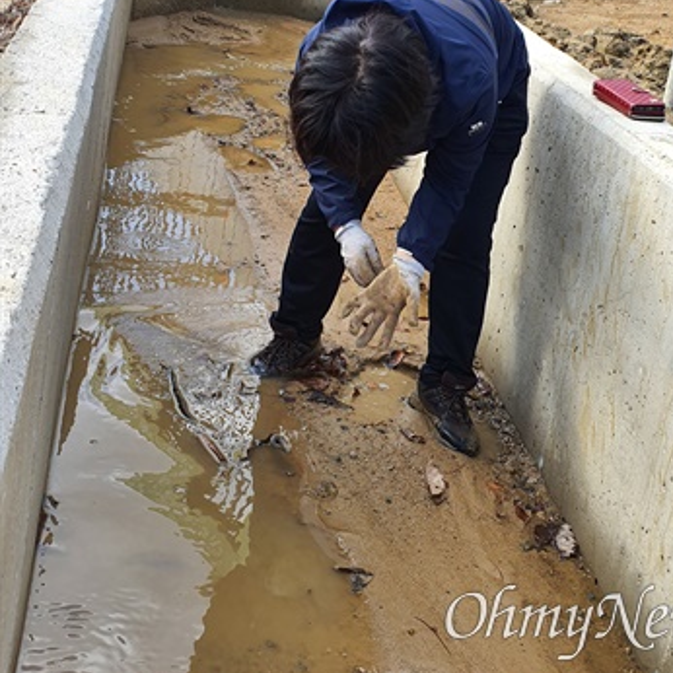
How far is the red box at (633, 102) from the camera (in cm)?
292.7
